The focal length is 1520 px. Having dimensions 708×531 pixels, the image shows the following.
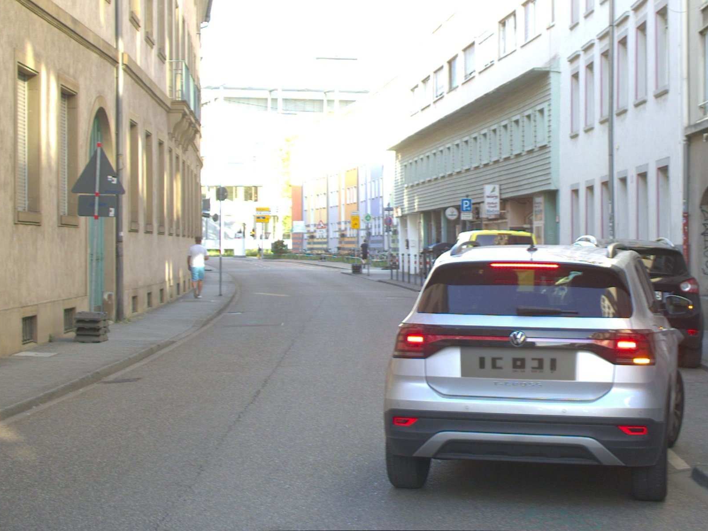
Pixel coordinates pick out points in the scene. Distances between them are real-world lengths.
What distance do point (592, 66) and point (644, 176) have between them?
24.7 ft

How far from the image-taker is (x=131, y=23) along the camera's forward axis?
2901 centimetres

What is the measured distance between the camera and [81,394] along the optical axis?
50.5ft

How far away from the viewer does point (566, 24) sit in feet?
144

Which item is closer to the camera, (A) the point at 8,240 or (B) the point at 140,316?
(A) the point at 8,240

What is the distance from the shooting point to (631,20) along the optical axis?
34.8m

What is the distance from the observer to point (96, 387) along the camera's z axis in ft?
53.2

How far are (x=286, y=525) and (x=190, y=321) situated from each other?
1965 cm

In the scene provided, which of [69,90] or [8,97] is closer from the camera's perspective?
[8,97]

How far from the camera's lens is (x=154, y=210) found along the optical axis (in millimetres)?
32371

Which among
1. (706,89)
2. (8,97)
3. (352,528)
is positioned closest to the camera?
(352,528)

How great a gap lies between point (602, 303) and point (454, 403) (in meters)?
1.04

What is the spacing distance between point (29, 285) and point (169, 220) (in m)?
14.5

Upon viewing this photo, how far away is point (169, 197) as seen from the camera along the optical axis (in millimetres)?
35416

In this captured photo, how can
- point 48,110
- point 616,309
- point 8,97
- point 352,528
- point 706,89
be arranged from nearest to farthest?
point 352,528 < point 616,309 < point 8,97 < point 48,110 < point 706,89

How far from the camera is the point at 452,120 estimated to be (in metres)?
63.9

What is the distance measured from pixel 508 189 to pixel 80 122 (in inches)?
1077

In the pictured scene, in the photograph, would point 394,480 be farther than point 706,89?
No

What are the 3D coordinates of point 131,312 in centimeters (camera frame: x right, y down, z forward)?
(-423, 88, 2883)

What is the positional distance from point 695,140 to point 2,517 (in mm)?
21562

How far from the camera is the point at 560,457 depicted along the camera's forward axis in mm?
8680

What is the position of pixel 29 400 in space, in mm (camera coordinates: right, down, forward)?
(-3142, 1298, 14727)

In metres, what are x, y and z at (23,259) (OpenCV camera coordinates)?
(-4.51, -0.09, 20.79)
